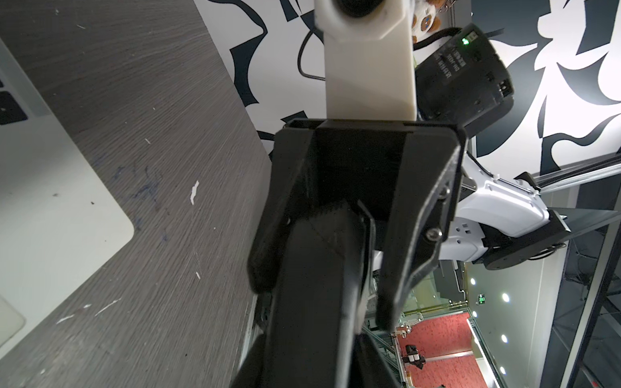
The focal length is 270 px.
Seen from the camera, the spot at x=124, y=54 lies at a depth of 10.9 in.
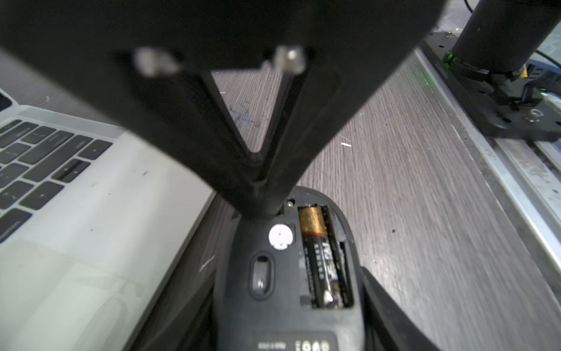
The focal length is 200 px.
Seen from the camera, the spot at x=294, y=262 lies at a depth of 2.9 in.
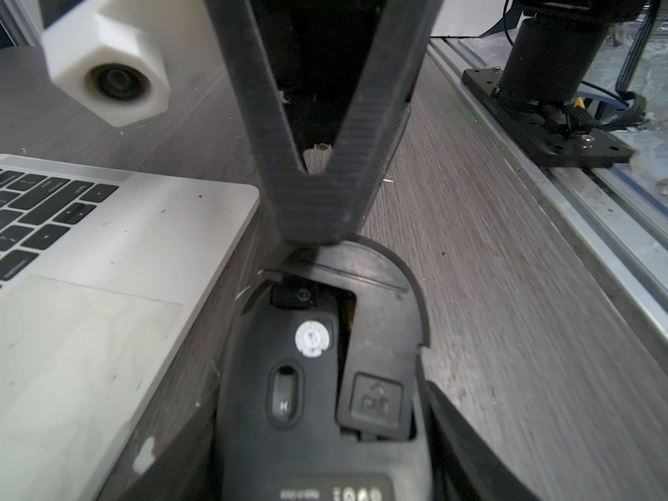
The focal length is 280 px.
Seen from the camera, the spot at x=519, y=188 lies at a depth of 8.0 in.
